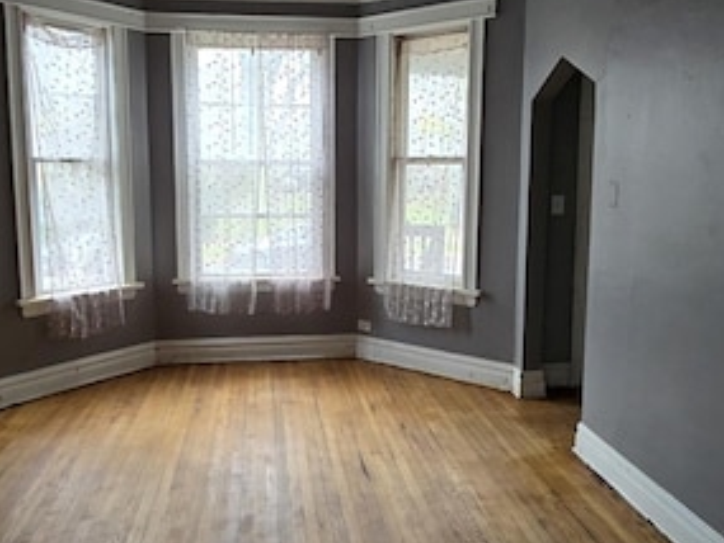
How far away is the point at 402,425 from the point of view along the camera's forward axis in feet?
12.3

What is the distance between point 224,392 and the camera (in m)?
4.22

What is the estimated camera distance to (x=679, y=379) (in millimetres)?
2674

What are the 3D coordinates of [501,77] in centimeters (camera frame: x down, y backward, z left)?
(-115, -412, -81)

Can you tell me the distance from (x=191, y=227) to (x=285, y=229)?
63 centimetres

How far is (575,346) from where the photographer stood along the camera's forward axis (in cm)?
437

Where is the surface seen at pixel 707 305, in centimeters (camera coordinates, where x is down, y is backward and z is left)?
(12, -250, -119)

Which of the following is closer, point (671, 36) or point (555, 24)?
point (671, 36)

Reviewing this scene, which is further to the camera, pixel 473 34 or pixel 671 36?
pixel 473 34

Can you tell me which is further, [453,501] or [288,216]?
[288,216]

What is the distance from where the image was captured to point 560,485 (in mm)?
3085

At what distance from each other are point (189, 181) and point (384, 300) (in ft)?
5.04

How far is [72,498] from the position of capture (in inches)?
112

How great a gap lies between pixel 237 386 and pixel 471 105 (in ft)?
7.38

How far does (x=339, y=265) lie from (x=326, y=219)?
0.34 m

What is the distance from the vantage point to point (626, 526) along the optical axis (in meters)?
2.75

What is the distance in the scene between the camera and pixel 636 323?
9.78 feet

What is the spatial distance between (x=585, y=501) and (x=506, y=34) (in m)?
2.59

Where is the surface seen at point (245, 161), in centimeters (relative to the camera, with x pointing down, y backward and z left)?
(-73, -454, 78)

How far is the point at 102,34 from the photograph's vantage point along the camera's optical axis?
4.12m

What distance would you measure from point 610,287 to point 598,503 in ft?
3.03

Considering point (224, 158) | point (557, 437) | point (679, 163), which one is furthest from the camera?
point (224, 158)

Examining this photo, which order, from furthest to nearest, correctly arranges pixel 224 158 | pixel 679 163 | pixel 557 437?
pixel 224 158, pixel 557 437, pixel 679 163
